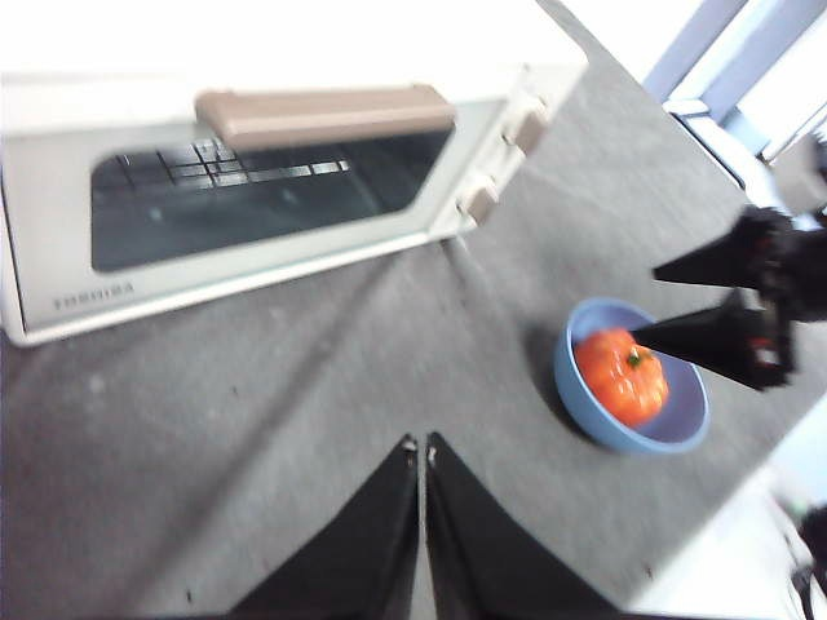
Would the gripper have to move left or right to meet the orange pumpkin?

right

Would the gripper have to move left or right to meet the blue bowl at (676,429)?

right

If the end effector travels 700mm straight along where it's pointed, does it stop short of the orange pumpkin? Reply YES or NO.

NO

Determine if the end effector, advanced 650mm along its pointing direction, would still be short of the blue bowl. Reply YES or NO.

NO

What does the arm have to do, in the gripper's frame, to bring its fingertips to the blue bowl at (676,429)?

right by 205mm, then down by 186mm, then forward by 299mm

